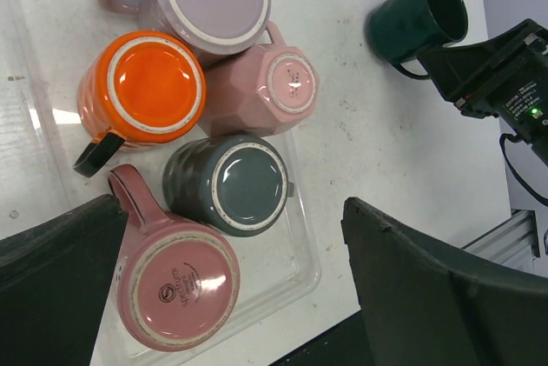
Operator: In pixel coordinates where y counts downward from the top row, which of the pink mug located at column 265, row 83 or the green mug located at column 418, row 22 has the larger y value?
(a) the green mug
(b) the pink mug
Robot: (b)
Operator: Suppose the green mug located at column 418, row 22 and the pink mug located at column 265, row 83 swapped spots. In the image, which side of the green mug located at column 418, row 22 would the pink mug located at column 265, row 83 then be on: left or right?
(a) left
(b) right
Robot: (b)
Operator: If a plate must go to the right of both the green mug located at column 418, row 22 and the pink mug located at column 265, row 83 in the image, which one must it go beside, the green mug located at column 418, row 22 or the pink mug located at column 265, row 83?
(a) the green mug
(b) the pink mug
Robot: (a)
